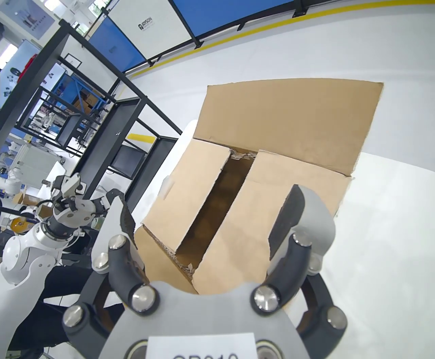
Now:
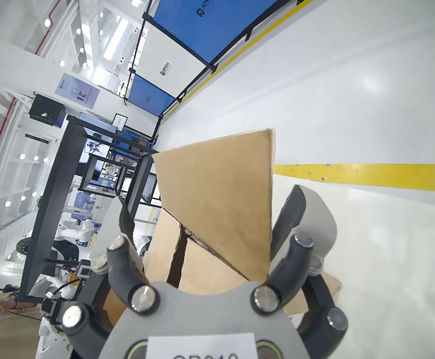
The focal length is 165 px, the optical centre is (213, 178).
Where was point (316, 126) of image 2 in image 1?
hidden
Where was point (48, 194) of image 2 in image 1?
[11, 108]
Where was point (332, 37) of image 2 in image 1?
[314, 57]
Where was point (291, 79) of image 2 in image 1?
hidden
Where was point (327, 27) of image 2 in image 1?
[312, 47]
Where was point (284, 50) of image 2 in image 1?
[272, 53]
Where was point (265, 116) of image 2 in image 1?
hidden
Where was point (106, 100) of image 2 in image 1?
hidden
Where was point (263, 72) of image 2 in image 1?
[249, 66]
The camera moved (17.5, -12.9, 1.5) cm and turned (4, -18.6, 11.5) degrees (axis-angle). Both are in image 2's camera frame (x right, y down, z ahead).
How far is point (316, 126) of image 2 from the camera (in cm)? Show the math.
In image 1: hidden, so can't triangulate
Depth by eye ≈ 93.6 cm
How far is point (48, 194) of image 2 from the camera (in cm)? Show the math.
In image 1: (11, 108)
Lens distortion: too large to triangulate
Depth by eye ≈ 61.0 cm
